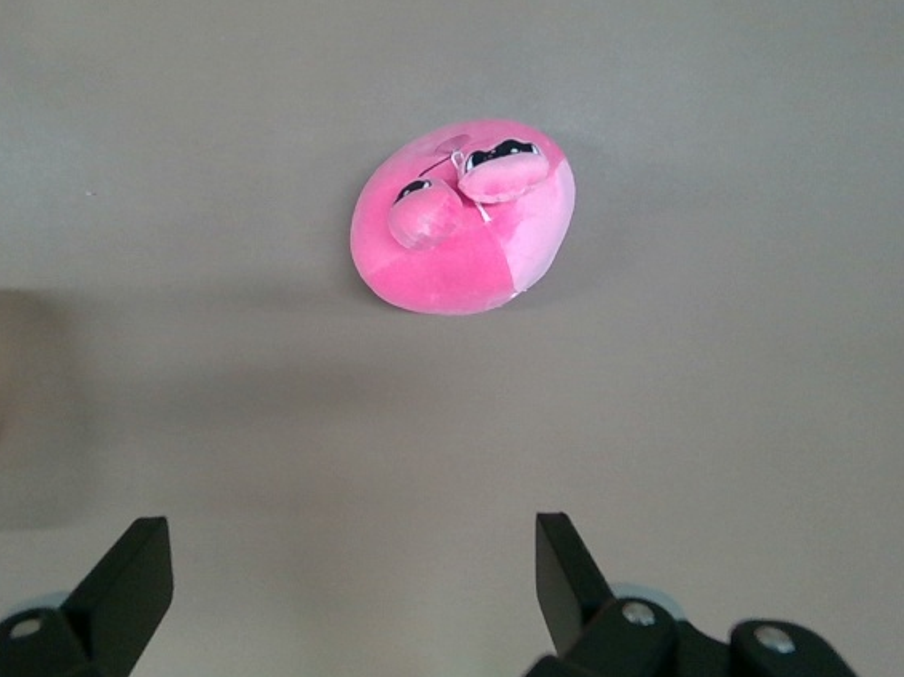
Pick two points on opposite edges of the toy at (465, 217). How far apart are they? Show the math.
Physical span ~ 16.7 cm
Opposite edges: (352, 217), (570, 217)
Span in pixels = 570 - 352 = 218 px
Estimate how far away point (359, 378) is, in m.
0.61
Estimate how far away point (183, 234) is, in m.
0.59
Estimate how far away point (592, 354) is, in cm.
59.1
